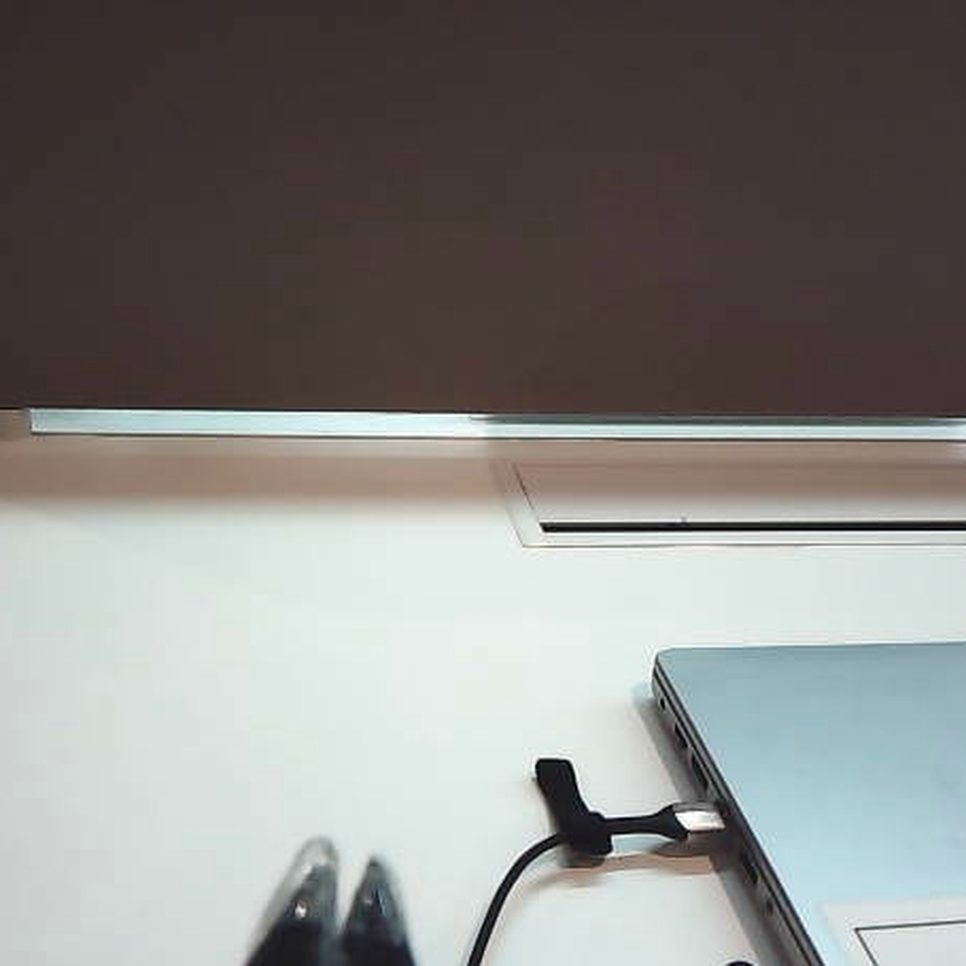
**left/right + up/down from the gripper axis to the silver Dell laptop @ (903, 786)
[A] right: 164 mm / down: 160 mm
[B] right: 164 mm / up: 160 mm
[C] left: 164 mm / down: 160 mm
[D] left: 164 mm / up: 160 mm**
A

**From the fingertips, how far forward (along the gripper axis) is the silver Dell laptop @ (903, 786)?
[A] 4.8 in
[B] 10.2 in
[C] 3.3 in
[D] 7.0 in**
D

